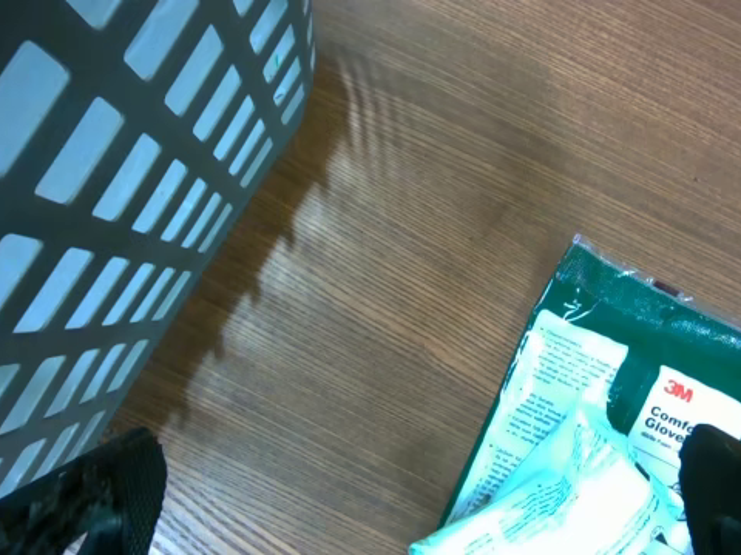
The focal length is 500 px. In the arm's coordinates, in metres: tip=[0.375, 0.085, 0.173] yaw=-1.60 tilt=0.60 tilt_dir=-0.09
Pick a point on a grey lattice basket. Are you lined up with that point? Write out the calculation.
Grey lattice basket: pixel (118, 105)
Going straight down, the gripper lands at: (412, 385)
Error right in the picture ≈ -0.073 m
Error up in the picture ≈ 0.078 m
Picture right, in the arm's axes = (cos(yaw), sin(yaw)) = (cos(-1.60), sin(-1.60)) = (-0.029, -1.000)
Picture up, in the arm's axes = (-sin(yaw), cos(yaw)) = (1.000, -0.029)
Move = error right · picture right + error up · picture up = -0.073 · (-0.029, -1.000) + 0.078 · (1.000, -0.029) = (0.080, 0.071) m
Goal = tip + move = (0.375, 0.085) + (0.080, 0.071) = (0.455, 0.156) m
Distance to move = √(0.080² + 0.071²) = 0.107 m
Lined up (within 0.02 m)? 0.107 ≥ 0.02, so no
